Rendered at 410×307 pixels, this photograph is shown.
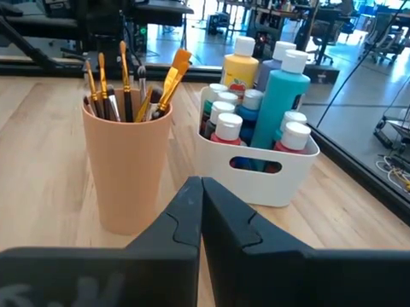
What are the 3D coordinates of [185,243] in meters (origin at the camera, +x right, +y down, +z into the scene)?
(-0.004, 0.019, 0.059)

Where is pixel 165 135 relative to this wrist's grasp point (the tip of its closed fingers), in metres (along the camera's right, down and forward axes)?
(-0.034, -0.034, 0.127)

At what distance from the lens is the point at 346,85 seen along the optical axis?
436.8 centimetres

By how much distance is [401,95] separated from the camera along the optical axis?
4187 mm

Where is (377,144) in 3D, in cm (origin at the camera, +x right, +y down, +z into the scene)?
(157.7, -8.2, 269.8)

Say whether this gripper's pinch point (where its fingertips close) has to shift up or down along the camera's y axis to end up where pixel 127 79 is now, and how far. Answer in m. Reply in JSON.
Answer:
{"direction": "up", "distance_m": 0.090}

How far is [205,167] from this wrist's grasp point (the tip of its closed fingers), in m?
0.21

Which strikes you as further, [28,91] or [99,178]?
[28,91]

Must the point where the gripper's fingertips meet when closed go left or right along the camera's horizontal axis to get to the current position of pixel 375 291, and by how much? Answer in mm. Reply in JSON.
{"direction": "right", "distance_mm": 23}

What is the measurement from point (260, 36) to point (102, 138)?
531.6cm

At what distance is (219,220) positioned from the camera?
75 mm

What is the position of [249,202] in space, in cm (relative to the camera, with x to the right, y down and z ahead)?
(5.4, 6.0, 34.4)

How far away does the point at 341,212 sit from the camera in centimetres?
36.1

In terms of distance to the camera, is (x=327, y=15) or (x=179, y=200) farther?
(x=327, y=15)

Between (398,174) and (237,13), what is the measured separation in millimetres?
4341

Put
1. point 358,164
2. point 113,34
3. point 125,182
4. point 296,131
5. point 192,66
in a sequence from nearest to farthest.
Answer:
point 125,182, point 296,131, point 358,164, point 113,34, point 192,66

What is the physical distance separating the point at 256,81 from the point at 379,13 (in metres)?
5.88

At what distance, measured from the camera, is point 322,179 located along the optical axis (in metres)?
0.42

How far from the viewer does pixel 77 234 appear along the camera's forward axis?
0.866 feet

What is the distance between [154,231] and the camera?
2.50 inches

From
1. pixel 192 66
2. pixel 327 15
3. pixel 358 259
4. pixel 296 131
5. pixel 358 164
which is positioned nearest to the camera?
pixel 358 259

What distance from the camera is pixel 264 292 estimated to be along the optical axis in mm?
49

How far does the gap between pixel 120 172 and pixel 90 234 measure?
88mm

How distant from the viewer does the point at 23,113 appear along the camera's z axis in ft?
1.52

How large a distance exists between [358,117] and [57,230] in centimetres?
353.6

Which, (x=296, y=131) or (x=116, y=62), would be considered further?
(x=116, y=62)

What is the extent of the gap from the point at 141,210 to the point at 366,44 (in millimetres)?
6068
